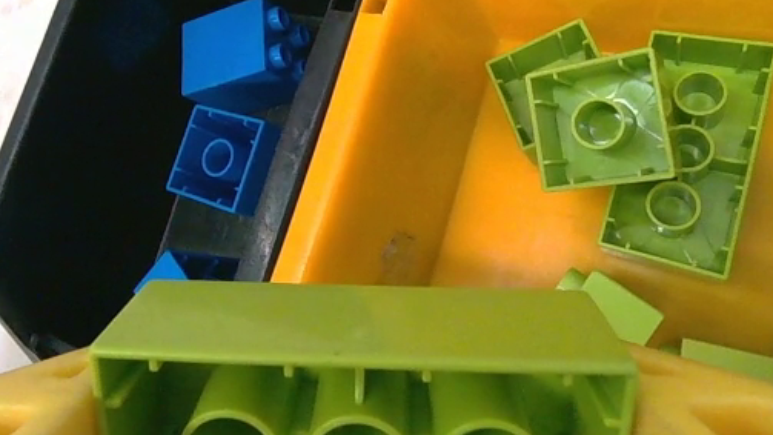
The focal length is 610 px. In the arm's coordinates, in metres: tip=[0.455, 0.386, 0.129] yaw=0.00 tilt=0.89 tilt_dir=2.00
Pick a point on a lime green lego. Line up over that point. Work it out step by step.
Lime green lego: pixel (242, 391)
Spot straight below the gripper: (360, 368)
Gap right in the picture ≈ -0.005 m
Gap up in the picture ≈ -0.002 m
Picture right, in the arm's axes = (cos(yaw), sin(yaw)) = (cos(0.00), sin(0.00)) = (1.000, 0.000)
Picture up, in the arm's axes = (-sin(yaw), cos(yaw)) = (0.000, 1.000)
Move = gap right × picture right + gap up × picture up = -0.005 × (1.000, 0.000) + (-0.002) × (0.000, 1.000) = (-0.005, -0.002) m
Target = tip + move = (0.455, 0.386) + (-0.005, -0.002) = (0.450, 0.384) m
Distance to move = √((-0.005)² + (-0.002)²) = 0.005 m
Lined up before the move (within 0.02 m)? 0.005 < 0.02, so yes
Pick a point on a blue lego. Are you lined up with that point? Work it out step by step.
Blue lego: pixel (225, 157)
Spot straight below the gripper: (360, 368)
Gap right in the picture ≈ -0.087 m
Gap up in the picture ≈ 0.066 m
Picture right, in the arm's axes = (cos(yaw), sin(yaw)) = (cos(0.00), sin(0.00)) = (1.000, 0.000)
Picture up, in the arm's axes = (-sin(yaw), cos(yaw)) = (0.000, 1.000)
Move = gap right × picture right + gap up × picture up = -0.087 × (1.000, 0.000) + 0.066 × (0.000, 1.000) = (-0.087, 0.066) m
Target = tip + move = (0.455, 0.386) + (-0.087, 0.066) = (0.368, 0.452) m
Distance to move = √((-0.087)² + 0.066²) = 0.109 m
Lined up (within 0.02 m)? 0.109 ≥ 0.02, so no
